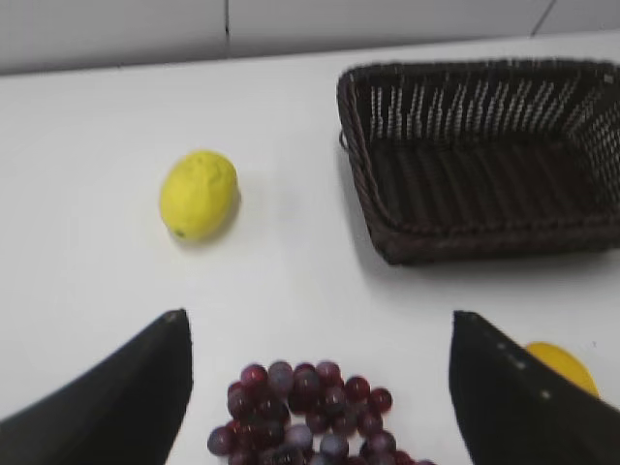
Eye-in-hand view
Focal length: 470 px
Q1. How far must the jaws travel forward to reach the level of the grapes located at (x=310, y=418)? (Unit: millimetres)
A1. 129mm

Q2. What left-right shift would put the TCP in line with the grapes located at (x=310, y=418)? (Unit: millimetres)
A2. left 4mm

